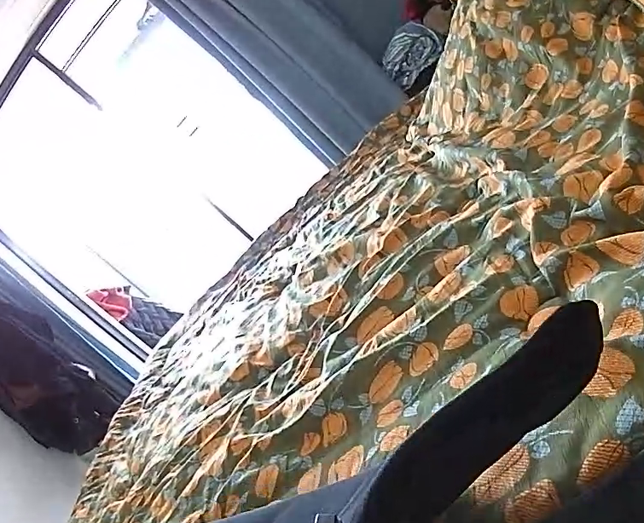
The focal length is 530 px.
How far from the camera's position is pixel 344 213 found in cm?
114.3

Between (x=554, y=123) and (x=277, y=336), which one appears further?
(x=277, y=336)

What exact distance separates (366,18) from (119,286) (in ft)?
6.903

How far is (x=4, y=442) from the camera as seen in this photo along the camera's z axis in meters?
2.222

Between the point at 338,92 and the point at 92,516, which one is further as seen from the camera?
the point at 338,92

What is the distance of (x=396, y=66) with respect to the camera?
2166mm

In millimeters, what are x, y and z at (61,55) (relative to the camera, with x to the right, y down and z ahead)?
(-1414, -1224, 2525)

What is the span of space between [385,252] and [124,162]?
7.899 ft

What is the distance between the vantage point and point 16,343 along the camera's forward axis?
7.725 ft

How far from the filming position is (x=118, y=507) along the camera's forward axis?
87.9 centimetres

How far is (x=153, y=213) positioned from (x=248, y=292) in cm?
178.2

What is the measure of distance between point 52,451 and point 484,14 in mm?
2735

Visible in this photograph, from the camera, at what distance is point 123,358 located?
2.924 meters

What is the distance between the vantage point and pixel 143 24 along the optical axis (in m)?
2.482

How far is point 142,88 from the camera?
102.82 inches

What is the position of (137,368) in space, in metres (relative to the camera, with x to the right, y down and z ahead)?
(-1.105, 0.593, 2.973)

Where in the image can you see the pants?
(487, 423)

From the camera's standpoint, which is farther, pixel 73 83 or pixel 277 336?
pixel 73 83
